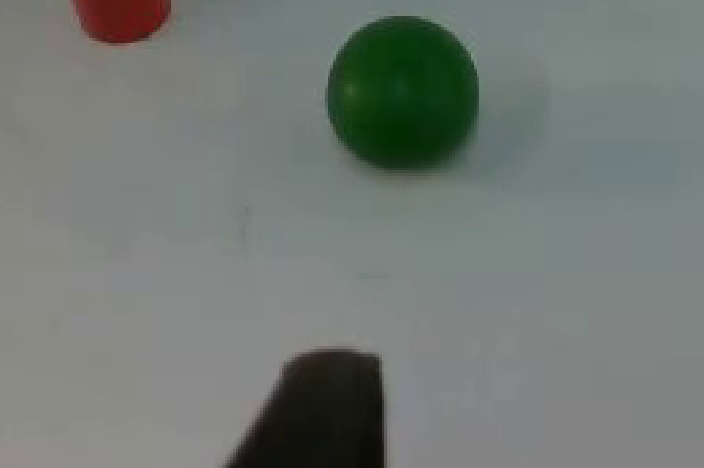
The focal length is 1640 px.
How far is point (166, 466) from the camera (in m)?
0.421
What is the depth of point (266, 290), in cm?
45.3
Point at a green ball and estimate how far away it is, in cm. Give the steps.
Position in the image: (399, 87)
Edges: (402, 17), (402, 169)
Size in pixels = 169 - 17 = 152 px
Real size ≈ 4.3 cm
Distance = focal length × real size / size in pixels = 1640 × 4.3 / 152 = 46.4 cm
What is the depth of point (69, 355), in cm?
44.3
